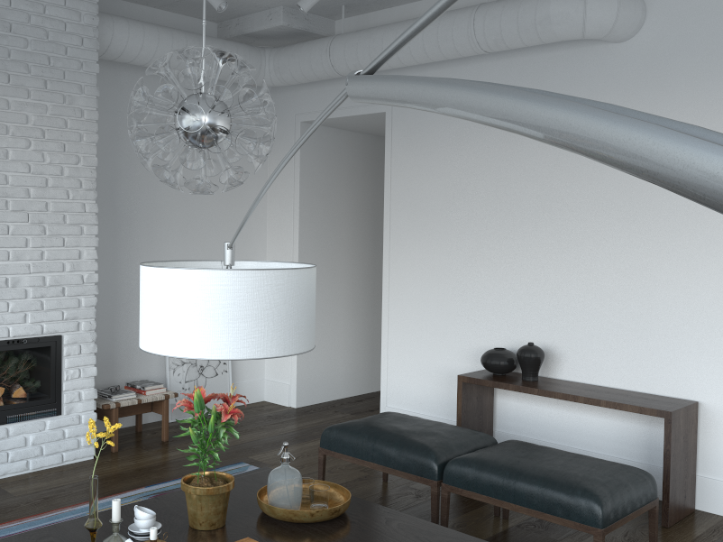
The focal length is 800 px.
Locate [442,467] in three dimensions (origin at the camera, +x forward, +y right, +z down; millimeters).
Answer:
(4010, 398, 973)

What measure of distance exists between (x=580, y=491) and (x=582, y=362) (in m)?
1.67

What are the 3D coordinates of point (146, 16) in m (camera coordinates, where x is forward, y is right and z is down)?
(6.02, -1.65, -1.95)

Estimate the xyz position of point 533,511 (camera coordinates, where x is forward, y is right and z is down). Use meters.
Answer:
(3.63, 0.76, 1.07)

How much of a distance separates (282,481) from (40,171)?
2773 mm

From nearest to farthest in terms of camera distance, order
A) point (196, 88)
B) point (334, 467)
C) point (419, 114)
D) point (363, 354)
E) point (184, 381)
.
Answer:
point (196, 88)
point (334, 467)
point (419, 114)
point (184, 381)
point (363, 354)

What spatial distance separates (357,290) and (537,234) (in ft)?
8.06

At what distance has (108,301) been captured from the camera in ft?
19.4

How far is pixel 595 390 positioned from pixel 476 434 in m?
0.91

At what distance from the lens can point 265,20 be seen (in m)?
6.12

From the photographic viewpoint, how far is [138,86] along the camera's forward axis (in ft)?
9.56

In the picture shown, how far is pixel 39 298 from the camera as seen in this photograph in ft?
16.1

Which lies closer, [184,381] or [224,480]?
[224,480]

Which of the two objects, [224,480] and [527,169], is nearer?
[224,480]

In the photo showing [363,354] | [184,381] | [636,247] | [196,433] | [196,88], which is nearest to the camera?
[196,88]

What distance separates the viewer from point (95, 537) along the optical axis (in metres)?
2.78

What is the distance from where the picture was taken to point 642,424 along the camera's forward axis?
484cm

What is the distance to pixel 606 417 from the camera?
16.4 ft

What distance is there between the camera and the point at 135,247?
238 inches

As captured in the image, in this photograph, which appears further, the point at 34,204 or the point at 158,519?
the point at 34,204

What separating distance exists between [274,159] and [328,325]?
1.54 meters

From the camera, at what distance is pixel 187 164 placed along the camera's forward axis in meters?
2.77

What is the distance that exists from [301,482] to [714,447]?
2.59 meters
